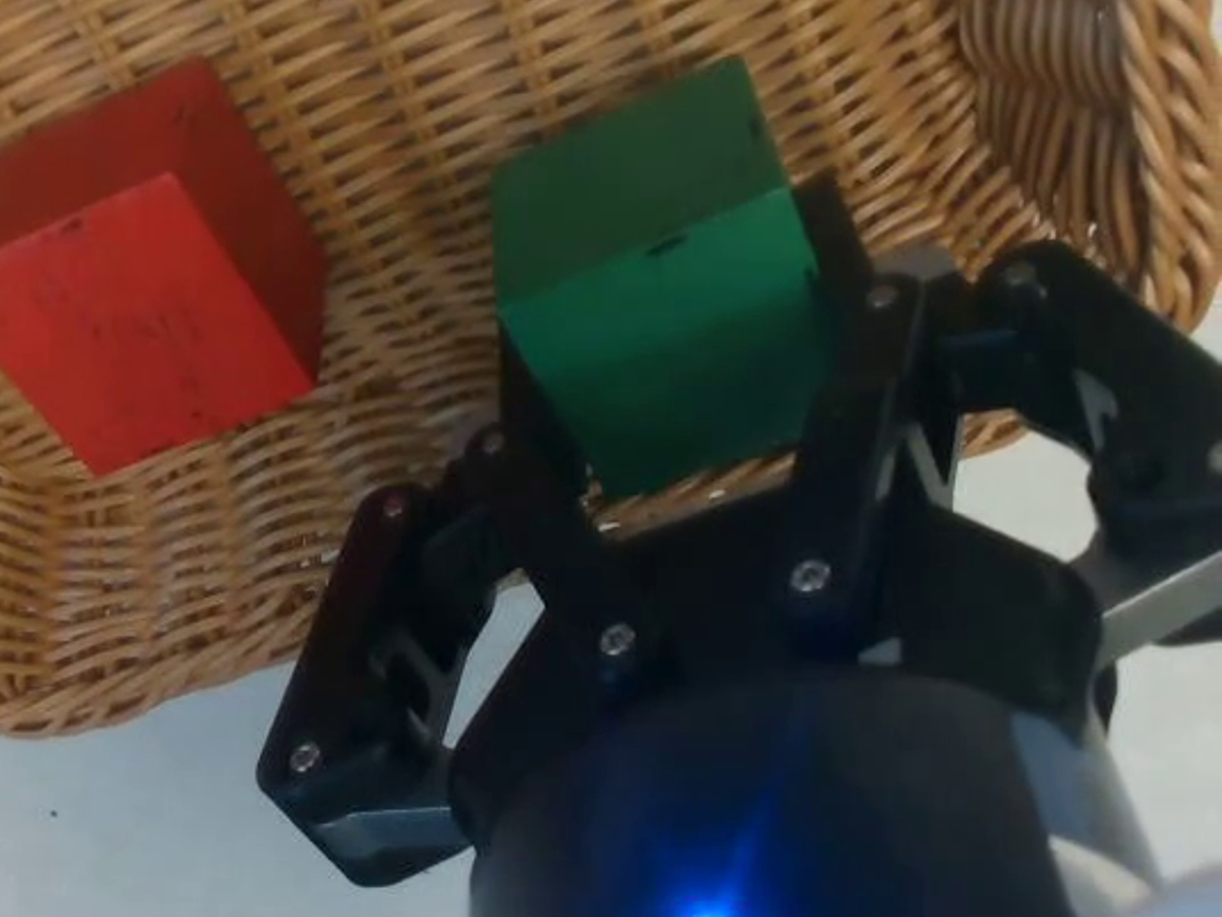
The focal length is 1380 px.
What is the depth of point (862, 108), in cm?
28.3
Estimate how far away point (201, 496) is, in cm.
33.2
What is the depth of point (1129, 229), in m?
0.250
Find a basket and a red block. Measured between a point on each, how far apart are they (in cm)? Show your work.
Basket: at (1001, 71), depth ≈ 26.7 cm
Red block: at (135, 265), depth ≈ 23.8 cm
Difference in the image plane ≈ 16.3 cm
Depth difference = 26.7 - 23.8 = 2.9 cm
Total distance = √(difference in the image plane² + depth difference²) = √(16.3² + 2.9²) = 16.6 cm
